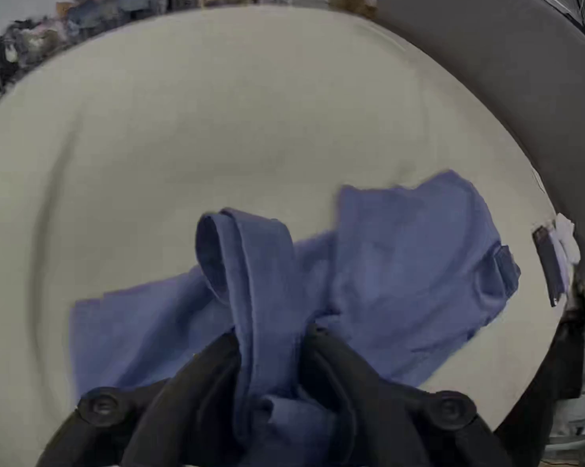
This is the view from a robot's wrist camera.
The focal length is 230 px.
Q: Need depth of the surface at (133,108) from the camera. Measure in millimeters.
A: 248 mm
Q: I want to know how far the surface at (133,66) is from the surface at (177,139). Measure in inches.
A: 13 in
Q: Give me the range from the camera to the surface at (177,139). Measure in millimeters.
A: 235 mm
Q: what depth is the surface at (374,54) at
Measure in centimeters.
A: 46 cm
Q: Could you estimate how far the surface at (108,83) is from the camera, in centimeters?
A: 28 cm
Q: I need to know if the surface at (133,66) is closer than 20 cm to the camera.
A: no
